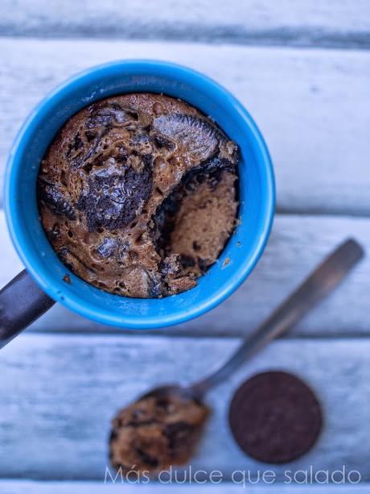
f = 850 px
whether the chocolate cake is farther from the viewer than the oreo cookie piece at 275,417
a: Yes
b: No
b
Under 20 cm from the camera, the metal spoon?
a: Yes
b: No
b
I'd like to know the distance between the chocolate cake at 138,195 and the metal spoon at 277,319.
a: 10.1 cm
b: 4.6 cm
a
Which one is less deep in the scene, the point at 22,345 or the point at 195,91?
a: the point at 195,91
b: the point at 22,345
a
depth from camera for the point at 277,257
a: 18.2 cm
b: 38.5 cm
b
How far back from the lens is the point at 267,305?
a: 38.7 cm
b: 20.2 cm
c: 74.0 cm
a
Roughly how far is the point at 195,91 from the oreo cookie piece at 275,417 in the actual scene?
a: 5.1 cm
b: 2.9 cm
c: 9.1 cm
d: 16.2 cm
d
